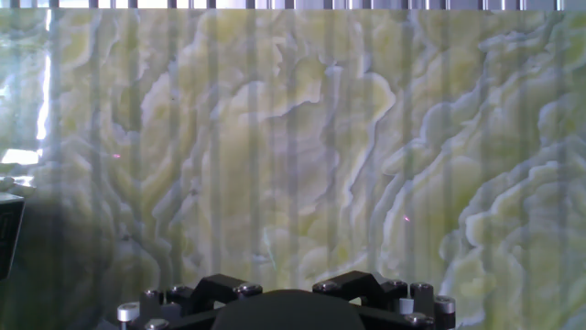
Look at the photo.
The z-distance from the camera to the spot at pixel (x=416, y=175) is 42.1 cm.
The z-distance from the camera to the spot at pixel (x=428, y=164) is 42.1 cm.
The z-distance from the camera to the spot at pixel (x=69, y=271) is 41.4 cm.
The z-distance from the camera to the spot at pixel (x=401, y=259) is 42.1 cm.
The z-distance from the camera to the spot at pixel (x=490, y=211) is 42.2 cm.
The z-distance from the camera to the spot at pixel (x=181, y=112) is 41.7 cm.
